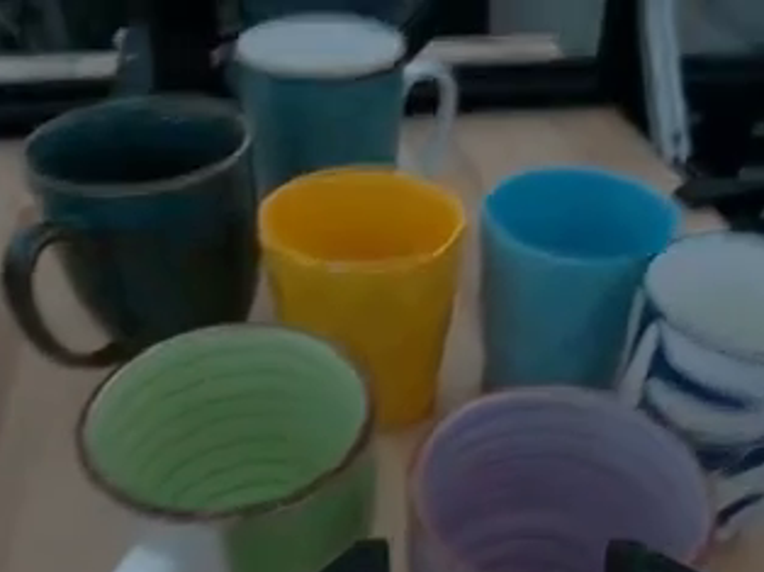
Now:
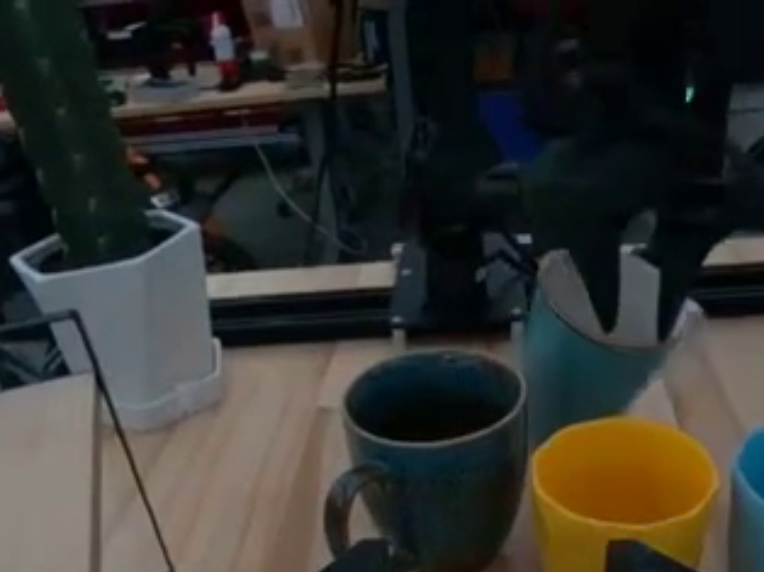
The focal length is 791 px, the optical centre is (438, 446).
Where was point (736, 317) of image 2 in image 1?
[492, 110]
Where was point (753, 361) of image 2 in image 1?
[511, 153]
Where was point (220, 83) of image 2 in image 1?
out of view
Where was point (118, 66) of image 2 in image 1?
out of view
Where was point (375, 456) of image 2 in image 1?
[67, 209]
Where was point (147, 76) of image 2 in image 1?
out of view
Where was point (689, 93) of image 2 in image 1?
out of view
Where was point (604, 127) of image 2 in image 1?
out of view
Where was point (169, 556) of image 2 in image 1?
out of view
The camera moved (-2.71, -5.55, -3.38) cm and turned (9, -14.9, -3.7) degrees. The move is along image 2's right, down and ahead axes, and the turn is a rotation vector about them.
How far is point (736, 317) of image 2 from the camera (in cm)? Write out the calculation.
Same point in image 1: (492, 110)
Lens distortion: small
Without the rotation = (492, 110) rotated by (-9, 14.9, 3.7) degrees = (717, 246)
Parallax in y = 246 − 317 = -71 px
Pixels from centre = 246 − 446 = -200 px
Depth = (focal length × move down − pixels from centre × move ahead) ÷ parallax = (791 × (-5.55) − (-200) × (-3.38)) ÷ (-71) = (-4390.05 − 676) ÷ (-71) = -5066.05 ÷ (-71) = 71.4 cm
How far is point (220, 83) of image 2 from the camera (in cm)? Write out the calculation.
Same point in image 1: out of view, so can't triangulate
Depth by eye ≈ 296.5 cm
